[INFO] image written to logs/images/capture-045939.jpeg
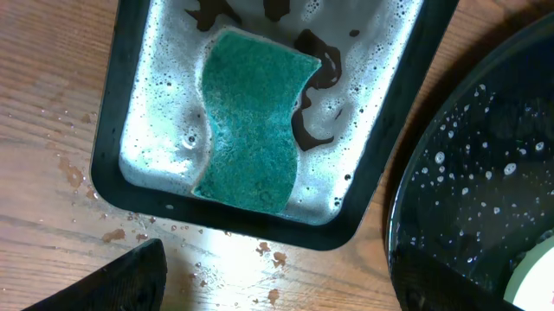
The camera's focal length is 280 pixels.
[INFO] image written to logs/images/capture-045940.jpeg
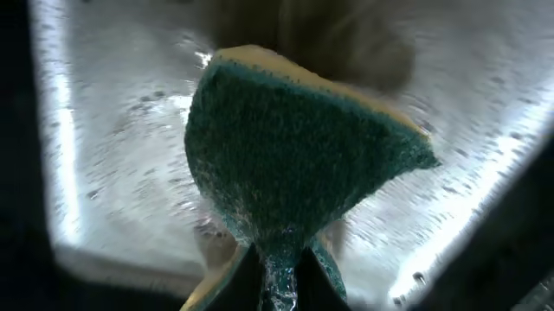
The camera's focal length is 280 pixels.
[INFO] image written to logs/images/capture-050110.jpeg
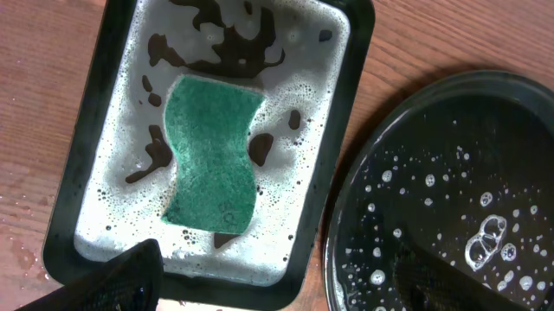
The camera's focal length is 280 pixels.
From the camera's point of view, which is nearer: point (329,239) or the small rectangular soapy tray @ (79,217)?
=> the small rectangular soapy tray @ (79,217)
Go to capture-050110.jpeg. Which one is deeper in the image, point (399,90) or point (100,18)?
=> point (399,90)
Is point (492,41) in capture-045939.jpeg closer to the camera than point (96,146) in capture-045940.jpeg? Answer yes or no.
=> no
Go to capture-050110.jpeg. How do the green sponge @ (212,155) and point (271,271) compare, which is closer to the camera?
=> the green sponge @ (212,155)
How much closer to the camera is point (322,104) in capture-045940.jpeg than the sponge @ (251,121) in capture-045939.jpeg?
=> 11.1 cm
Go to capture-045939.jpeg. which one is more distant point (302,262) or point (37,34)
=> point (302,262)
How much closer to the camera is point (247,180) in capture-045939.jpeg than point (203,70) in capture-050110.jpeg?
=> 3.2 cm
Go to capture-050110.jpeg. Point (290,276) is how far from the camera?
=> 25.0 cm
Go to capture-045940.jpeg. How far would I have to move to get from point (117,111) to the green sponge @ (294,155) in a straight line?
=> 6.9 cm
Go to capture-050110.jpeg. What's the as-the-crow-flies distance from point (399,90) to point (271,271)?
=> 21.5 cm
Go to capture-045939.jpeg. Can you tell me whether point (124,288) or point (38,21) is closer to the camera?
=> point (124,288)
